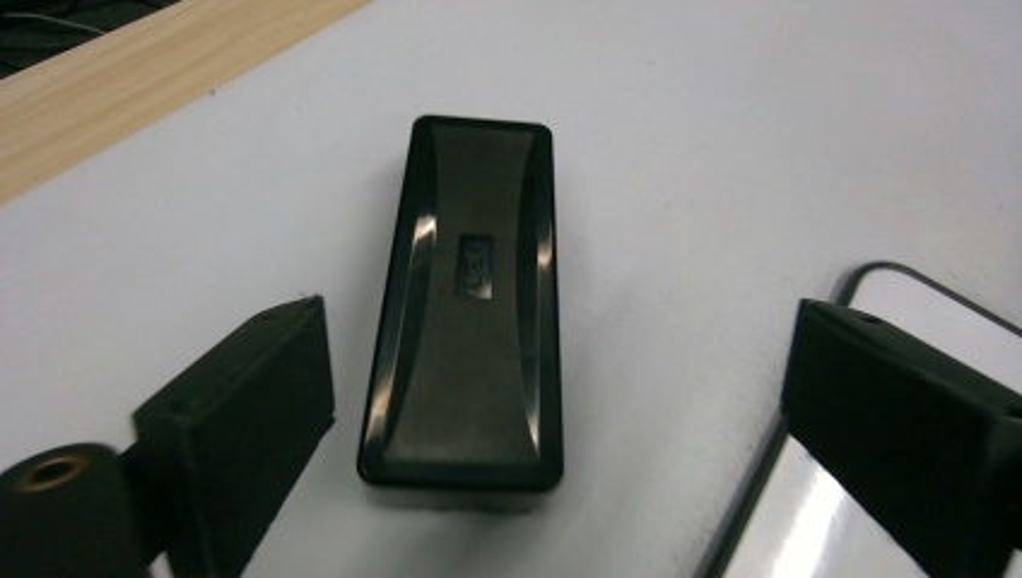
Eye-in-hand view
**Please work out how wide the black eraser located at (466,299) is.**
4.8 cm

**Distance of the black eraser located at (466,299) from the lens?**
14.6 cm

